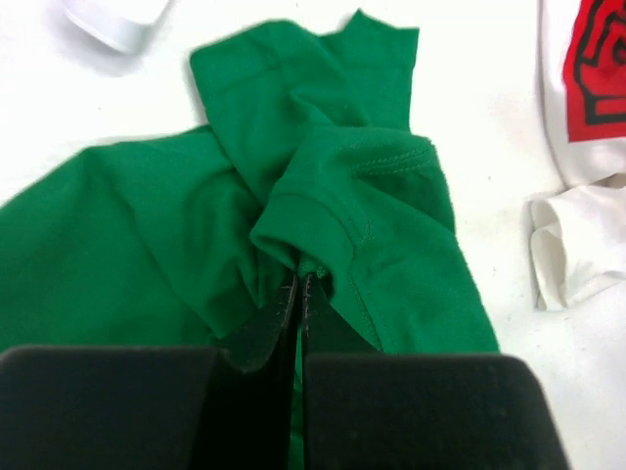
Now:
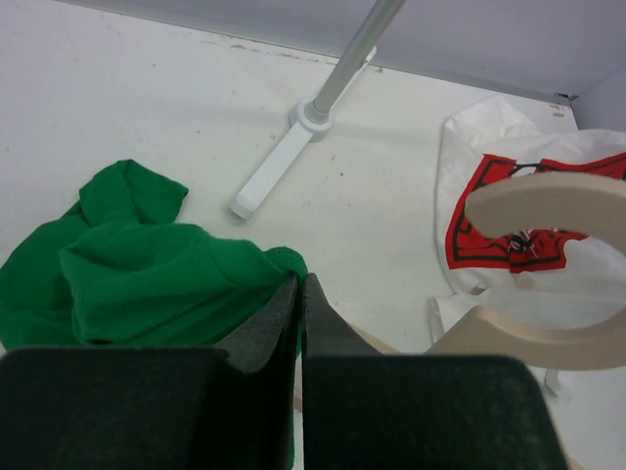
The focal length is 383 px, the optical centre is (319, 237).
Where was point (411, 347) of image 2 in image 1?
[503, 292]
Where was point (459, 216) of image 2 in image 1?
[583, 30]
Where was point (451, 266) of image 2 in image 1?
[574, 136]
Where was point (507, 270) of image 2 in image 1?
out of view
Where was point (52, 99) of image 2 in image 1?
out of view
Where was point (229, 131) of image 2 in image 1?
out of view
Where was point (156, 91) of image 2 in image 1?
out of view
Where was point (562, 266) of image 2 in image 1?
out of view
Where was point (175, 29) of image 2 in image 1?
out of view
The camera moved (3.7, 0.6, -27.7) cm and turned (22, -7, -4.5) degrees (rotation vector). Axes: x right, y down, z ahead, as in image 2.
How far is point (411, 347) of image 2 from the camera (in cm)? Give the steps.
Match in image 1: (503, 292)
Lens distortion: small
With the camera's turn undone = (503, 292) rotated by (-22, 7, 4.5) degrees = (589, 493)
Disparity in x = 589 − 411 = 178 px
Pixels from centre = 589 − 319 = 270 px
Depth = (focal length × move right − pixels from centre × move ahead) ÷ disparity = (383 × 3.7 − 270 × (-27.7)) ÷ 178 = (1417.1 − (-7479)) ÷ 178 = 8896.1 ÷ 178 = 50.0 cm
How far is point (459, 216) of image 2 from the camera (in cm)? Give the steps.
Match in image 1: (583, 30)
Lens distortion: small
With the camera's turn undone = (583, 30) rotated by (-22, 7, 4.5) degrees = (632, 205)
Disparity in x = 632 − 459 = 173 px
Pixels from centre = 632 − 319 = 313 px
Depth = (focal length × move right − pixels from centre × move ahead) ÷ disparity = (383 × 3.7 − 313 × (-27.7)) ÷ 173 = (1417.1 − (-8670.1)) ÷ 173 = 10087.2 ÷ 173 = 58.3 cm
